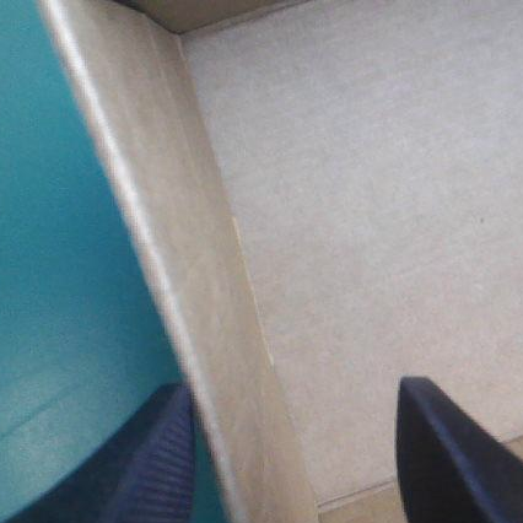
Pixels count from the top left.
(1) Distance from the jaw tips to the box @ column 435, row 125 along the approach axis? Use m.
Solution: The gripper's remaining advance to be level with the box @ column 435, row 125 is 0.106 m.
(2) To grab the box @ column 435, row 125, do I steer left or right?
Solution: To reach the box @ column 435, row 125, the hand has to go right.
